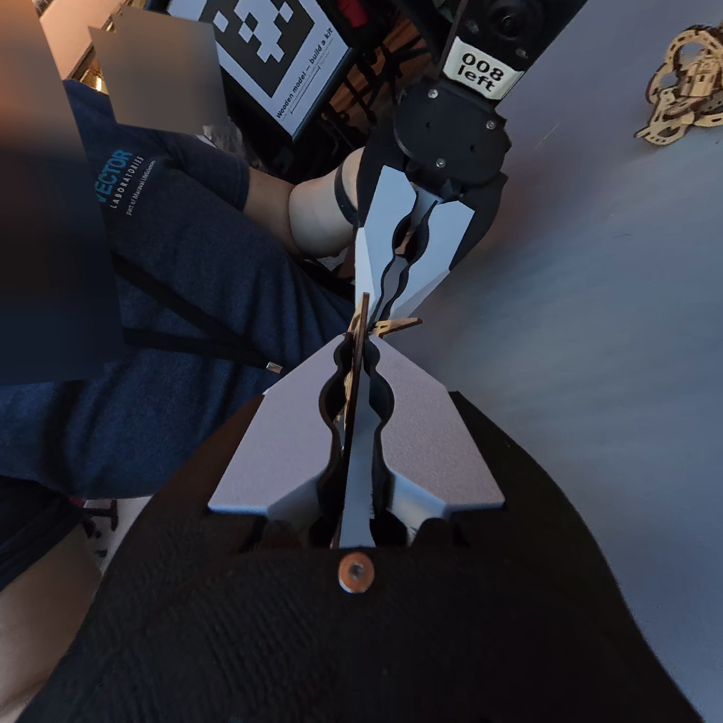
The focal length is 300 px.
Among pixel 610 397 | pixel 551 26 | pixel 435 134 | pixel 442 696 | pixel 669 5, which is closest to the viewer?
pixel 442 696

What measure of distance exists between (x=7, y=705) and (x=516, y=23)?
0.460 m

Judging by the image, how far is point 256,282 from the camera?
0.330 meters

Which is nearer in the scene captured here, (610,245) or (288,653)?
(288,653)

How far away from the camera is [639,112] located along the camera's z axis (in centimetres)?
20.6

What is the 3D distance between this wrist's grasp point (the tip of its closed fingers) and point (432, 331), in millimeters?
124

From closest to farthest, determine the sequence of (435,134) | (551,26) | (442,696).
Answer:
(442,696)
(551,26)
(435,134)

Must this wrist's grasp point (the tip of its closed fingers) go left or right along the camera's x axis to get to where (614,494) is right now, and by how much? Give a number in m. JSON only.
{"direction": "right", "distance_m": 0.120}

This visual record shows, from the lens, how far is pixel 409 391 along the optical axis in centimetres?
9.6

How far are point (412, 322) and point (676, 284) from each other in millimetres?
137

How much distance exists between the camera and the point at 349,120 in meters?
2.747

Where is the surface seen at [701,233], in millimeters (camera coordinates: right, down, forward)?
(177, -67, 158)

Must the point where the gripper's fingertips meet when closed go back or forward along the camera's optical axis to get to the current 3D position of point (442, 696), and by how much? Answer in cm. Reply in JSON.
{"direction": "back", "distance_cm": 11.5}

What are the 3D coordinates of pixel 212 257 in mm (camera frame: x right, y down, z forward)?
(-152, -107, 310)

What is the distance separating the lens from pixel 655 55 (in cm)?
21.4

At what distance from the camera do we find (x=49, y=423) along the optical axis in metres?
0.239

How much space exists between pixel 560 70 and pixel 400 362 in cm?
35.2

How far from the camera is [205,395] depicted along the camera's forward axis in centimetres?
29.8

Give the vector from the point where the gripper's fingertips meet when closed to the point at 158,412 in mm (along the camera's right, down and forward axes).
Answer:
(-185, 60, 125)

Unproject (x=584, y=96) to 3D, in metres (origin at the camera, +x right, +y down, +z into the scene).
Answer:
(0.179, -0.213, 0.244)

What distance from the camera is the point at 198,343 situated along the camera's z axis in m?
0.289

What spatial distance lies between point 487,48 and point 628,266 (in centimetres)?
13.8

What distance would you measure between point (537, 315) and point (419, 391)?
0.490 feet

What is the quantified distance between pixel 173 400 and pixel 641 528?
0.336 metres

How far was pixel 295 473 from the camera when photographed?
7.1cm

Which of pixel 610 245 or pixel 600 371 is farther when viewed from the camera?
pixel 610 245

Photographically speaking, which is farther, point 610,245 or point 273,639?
point 610,245
